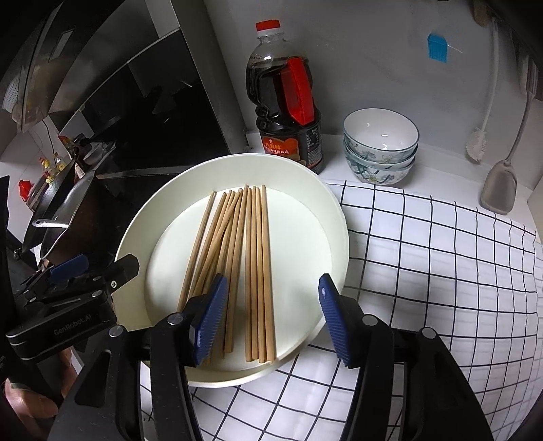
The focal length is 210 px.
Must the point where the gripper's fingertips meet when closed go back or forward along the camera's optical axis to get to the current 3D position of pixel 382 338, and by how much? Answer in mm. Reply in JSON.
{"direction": "back", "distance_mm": 66}

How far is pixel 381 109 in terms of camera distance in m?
0.26

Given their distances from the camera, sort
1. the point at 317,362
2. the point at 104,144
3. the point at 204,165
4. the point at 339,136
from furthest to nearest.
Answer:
the point at 104,144 → the point at 339,136 → the point at 204,165 → the point at 317,362

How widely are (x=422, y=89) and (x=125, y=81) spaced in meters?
0.56

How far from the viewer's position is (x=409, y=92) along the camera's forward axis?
8.92 inches

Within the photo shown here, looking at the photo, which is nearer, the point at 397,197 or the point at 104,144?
the point at 397,197

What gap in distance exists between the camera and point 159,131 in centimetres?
36.4

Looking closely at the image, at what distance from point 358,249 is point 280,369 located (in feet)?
0.57

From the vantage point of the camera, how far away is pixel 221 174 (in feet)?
1.00

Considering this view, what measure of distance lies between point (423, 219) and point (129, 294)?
16.48 inches

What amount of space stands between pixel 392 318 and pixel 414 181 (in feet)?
0.79

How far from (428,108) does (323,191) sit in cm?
26.1

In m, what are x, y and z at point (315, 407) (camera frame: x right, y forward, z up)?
(0.045, 0.158, -0.185)

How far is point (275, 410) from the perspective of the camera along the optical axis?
162mm

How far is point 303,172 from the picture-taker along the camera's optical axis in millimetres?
243

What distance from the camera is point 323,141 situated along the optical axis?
14.23 inches

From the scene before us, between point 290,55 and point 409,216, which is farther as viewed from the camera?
point 409,216

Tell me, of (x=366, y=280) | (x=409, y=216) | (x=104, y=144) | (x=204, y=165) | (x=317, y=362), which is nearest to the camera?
(x=317, y=362)

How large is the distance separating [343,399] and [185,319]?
0.645 feet

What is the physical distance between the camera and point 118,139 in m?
0.43

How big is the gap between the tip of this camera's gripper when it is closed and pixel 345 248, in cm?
7.8

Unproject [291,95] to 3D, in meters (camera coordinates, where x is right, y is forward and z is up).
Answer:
(0.025, 0.230, 0.176)

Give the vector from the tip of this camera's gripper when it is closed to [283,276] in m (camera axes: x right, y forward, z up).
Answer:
(0.012, 0.101, -0.014)

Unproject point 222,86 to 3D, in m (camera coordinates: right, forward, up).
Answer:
(-0.088, 0.301, 0.259)

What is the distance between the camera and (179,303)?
0.759ft

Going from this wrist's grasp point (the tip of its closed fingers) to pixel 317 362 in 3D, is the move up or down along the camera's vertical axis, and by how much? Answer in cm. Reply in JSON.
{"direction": "down", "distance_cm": 10.3}
